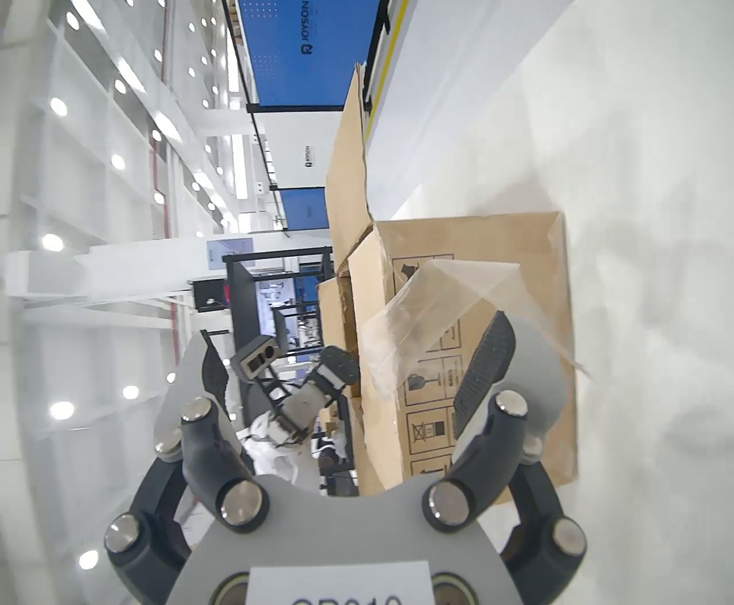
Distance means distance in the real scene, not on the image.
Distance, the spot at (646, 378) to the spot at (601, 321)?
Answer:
0.047 m
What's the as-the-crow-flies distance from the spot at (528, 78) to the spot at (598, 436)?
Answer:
0.309 m
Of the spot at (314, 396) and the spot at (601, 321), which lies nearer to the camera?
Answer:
The spot at (601, 321)
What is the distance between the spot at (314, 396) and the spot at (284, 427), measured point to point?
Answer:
0.061 m
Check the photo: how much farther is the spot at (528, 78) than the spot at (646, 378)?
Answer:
0.068 m
